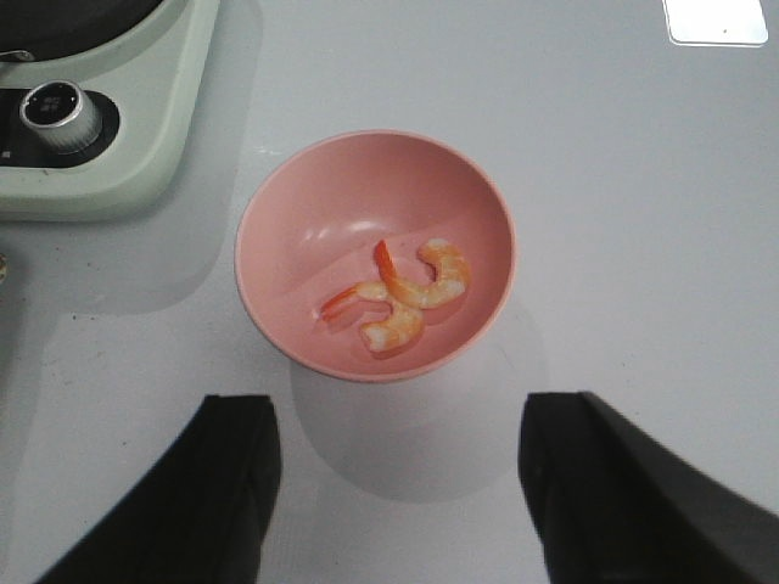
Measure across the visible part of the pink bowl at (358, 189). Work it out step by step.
Real size ≈ 13.1 cm
Opposite edges: (236, 256), (514, 256)
Apparent size = 514 − 236 = 278 px
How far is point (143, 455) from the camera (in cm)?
30.5
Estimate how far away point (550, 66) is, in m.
0.409
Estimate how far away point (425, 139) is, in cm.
31.0
